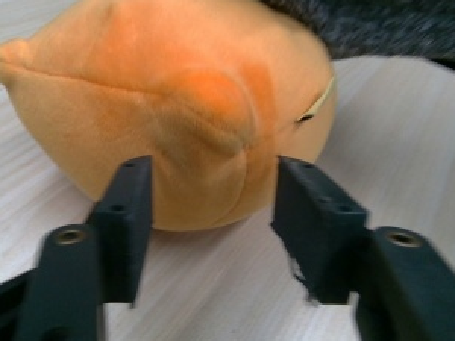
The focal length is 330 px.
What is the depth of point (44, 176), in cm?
17.7
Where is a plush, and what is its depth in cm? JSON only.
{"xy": [169, 71], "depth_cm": 11.1}
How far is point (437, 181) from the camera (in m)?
0.214
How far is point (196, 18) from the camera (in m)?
0.117
